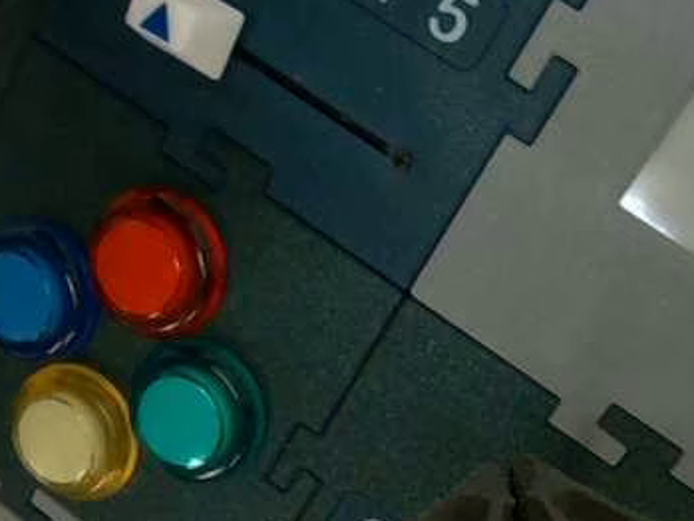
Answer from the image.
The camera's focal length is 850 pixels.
depth margin the point at column 134, row 426 over the point at column 500, row 301 ... 0.03 meters
the point at column 253, row 241 depth estimate ... 0.18 meters
the point at column 521, row 251 distance from viewpoint ... 0.16 meters
point-to-point distance the point at column 259, row 102–the point at column 380, row 255 ... 0.04 meters
depth reading for the point at column 380, row 255 ... 0.17 meters
the point at column 504, row 189 camera distance ... 0.16 meters
